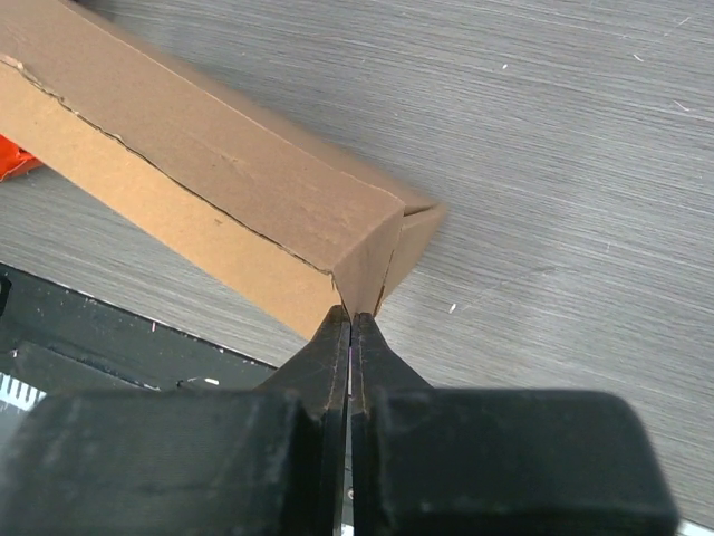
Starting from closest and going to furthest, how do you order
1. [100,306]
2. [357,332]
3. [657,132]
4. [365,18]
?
[357,332] → [657,132] → [365,18] → [100,306]

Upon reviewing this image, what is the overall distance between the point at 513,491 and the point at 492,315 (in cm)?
33.0

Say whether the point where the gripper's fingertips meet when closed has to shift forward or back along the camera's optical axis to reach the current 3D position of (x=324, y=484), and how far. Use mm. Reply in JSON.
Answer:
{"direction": "back", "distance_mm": 89}

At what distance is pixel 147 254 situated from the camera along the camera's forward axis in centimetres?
39.7

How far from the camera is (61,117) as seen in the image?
7.01 inches

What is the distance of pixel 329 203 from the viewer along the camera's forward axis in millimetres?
167

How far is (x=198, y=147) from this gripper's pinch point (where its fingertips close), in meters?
0.094

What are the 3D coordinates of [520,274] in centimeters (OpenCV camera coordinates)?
(12.6, 0.5, 34.1)

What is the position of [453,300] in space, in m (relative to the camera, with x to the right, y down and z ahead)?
(0.076, 0.027, 0.350)

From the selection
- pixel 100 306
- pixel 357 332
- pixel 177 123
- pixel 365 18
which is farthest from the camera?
pixel 100 306

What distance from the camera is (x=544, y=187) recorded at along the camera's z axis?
336 millimetres

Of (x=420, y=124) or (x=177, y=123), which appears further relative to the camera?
(x=420, y=124)

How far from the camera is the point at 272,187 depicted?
16.9 cm

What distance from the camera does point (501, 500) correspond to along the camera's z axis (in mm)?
30

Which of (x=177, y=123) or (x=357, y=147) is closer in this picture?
(x=177, y=123)

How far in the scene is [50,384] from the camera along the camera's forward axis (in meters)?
0.412

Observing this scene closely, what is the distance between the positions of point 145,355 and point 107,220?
0.130 m

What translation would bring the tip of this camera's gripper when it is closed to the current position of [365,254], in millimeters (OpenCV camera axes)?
(5, -23, 6)

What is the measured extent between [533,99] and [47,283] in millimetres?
466

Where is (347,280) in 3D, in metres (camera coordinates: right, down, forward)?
(-0.004, 0.004, 0.149)

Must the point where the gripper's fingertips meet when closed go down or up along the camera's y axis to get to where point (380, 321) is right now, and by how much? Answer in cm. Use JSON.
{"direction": "down", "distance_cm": 2.6}

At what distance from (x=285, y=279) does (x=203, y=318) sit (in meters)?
0.260

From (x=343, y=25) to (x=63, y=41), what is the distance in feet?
0.750

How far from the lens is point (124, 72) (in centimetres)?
19.0

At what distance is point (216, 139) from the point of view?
179 mm

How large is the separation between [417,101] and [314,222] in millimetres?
235

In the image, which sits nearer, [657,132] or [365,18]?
[657,132]
